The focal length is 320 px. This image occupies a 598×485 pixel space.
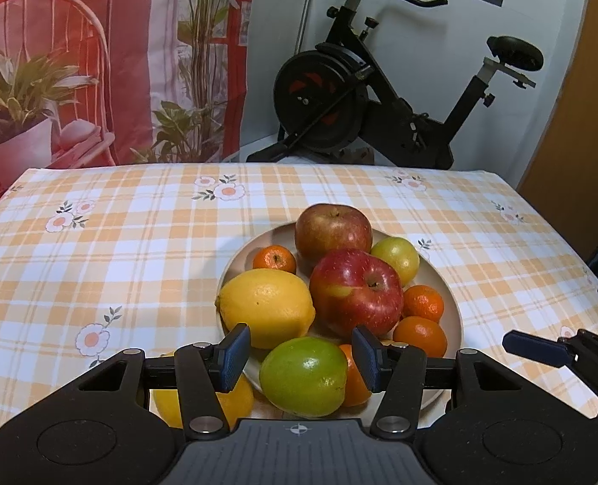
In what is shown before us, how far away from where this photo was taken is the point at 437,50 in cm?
110.7

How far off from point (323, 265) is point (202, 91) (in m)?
0.746

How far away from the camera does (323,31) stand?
133.8cm

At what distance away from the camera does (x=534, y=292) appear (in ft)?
1.002

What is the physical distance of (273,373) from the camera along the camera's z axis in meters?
0.153

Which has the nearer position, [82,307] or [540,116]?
[82,307]

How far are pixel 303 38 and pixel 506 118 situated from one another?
1.051 meters

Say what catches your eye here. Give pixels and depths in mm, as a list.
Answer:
- lemon (264,306): 194 mm
- beige plate (451,307): 247 mm
- exercise bike (369,96): 1202 mm
- green apple (304,375): 148 mm

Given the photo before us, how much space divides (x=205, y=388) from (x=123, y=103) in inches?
26.83

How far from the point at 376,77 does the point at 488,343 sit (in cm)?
113.4

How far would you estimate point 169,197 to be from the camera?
1.147 ft

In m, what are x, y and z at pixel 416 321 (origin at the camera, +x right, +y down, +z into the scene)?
(0.087, 0.058, 0.218)

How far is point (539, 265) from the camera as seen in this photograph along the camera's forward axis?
1.142 ft

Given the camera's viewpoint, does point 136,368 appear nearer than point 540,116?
Yes

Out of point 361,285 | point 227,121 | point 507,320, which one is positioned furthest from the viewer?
point 227,121

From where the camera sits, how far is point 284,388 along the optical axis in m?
0.149

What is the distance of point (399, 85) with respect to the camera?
1.298 m

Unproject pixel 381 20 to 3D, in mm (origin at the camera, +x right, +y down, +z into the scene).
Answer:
(378, -1036, 1176)
